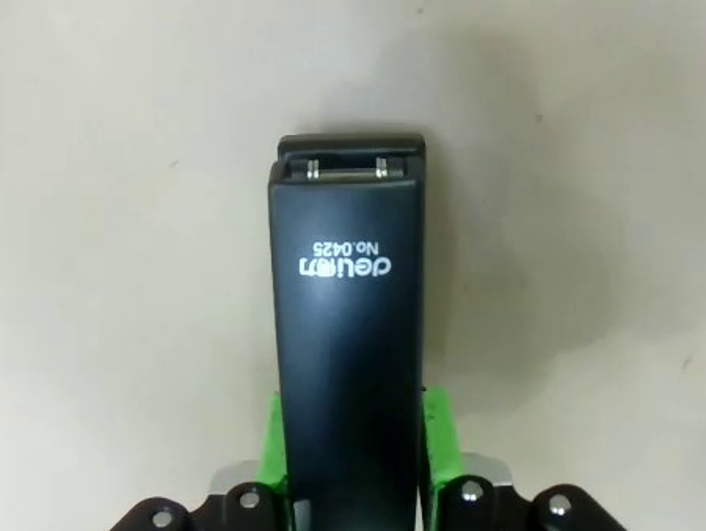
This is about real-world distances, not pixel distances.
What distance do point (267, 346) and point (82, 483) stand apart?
132mm

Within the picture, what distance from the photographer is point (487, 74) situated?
0.125 m

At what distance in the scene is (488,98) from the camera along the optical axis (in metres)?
0.127

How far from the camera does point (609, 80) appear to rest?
0.120 meters

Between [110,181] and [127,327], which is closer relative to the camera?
[110,181]

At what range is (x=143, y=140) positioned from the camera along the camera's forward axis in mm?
144

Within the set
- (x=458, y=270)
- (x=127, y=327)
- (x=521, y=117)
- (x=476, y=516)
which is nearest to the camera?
(x=476, y=516)

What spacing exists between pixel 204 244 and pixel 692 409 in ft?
0.532

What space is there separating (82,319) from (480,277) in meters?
0.130

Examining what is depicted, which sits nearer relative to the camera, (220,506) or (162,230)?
(220,506)

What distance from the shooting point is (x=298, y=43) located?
0.127m

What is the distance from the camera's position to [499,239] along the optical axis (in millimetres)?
143

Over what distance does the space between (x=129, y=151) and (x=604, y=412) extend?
0.162 metres

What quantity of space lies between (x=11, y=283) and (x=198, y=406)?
8.1 centimetres

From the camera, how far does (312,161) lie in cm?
10.2

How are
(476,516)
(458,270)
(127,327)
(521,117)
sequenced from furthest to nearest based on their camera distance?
1. (127,327)
2. (458,270)
3. (521,117)
4. (476,516)

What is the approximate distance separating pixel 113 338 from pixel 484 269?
12.2cm

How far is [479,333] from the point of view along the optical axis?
0.156 meters

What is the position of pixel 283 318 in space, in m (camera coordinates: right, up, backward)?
(-0.013, -0.010, -0.104)

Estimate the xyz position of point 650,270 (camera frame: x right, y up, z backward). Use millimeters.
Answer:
(81, -1, -140)

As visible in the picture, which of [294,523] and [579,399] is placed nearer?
[294,523]

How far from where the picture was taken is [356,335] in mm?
103

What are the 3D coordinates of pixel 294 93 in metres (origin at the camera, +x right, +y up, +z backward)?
(-0.014, 0.042, -0.133)
